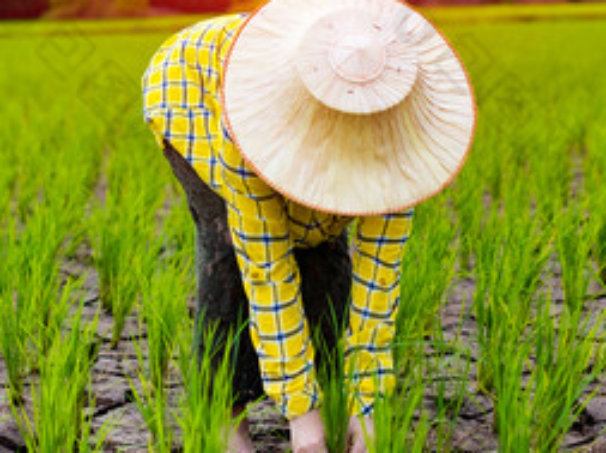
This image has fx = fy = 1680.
Input: What's the biggest dimension of the plaid sleeve at (269, 284)?
Options: 1.02 meters | 0.52 meters | 2.01 meters
Output: 0.52 meters
Input: How much length does the yellow plaid shirt at (276, 231) have?
Options: 1.23 meters | 0.74 meters
Output: 0.74 meters
Input: need width of the straw hat at (348, 99)
Options: 0.42 meters | 0.25 meters
Output: 0.42 meters
Input: Say the depth of the straw hat at (348, 99).
Options: 1.77 meters | 2.62 meters
Output: 2.62 meters
